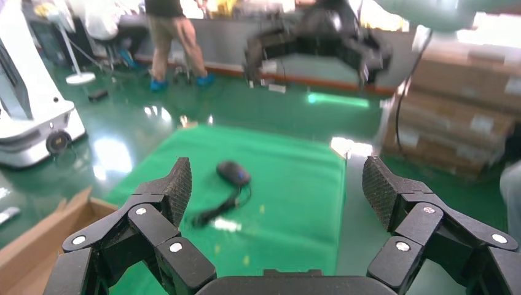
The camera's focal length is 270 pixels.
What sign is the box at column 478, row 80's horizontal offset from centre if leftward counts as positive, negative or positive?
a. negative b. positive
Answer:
a.
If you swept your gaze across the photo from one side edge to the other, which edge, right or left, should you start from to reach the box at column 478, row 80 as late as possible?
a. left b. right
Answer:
a.
